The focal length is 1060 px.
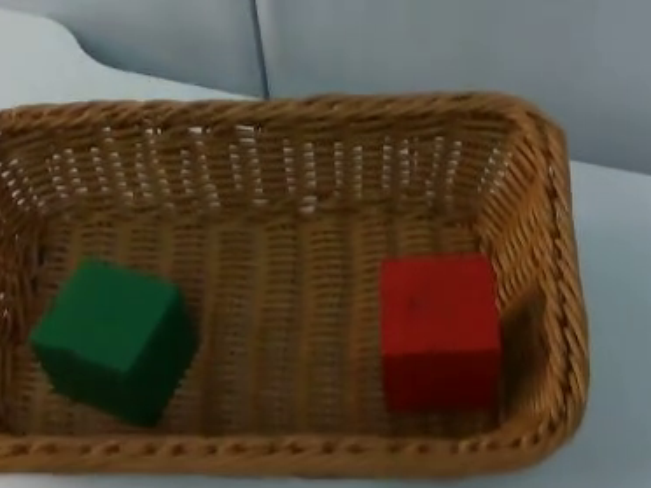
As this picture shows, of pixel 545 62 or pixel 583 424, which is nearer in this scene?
pixel 583 424

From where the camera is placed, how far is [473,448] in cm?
41.0

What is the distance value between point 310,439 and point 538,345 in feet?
0.36

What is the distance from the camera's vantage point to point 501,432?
0.41 meters

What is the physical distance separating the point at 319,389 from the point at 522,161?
0.14m

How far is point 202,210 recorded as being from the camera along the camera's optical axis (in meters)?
0.55

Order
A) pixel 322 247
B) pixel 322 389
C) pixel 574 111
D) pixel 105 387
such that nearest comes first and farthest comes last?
pixel 105 387, pixel 322 389, pixel 322 247, pixel 574 111

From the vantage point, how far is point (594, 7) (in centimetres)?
53.1

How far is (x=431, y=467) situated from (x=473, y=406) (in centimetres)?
7.1

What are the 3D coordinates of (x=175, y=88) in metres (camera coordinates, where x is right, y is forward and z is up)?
(-0.087, 0.627, 0.090)

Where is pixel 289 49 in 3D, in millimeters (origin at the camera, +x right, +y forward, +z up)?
(-21, 621, 110)

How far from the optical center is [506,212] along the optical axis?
0.52 m

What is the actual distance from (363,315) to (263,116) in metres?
0.11

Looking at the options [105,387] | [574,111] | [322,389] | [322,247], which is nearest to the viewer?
[105,387]

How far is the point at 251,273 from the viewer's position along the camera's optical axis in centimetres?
53.0

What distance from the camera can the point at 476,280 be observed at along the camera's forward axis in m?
0.46

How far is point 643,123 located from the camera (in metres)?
0.58

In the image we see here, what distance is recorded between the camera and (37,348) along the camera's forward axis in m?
0.46

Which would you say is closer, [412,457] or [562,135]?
[412,457]

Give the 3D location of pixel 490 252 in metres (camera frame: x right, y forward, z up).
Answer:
(0.081, 0.526, -0.004)

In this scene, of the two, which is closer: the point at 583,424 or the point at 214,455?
the point at 214,455

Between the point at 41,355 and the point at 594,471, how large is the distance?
0.25 metres

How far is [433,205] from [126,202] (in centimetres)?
15.7
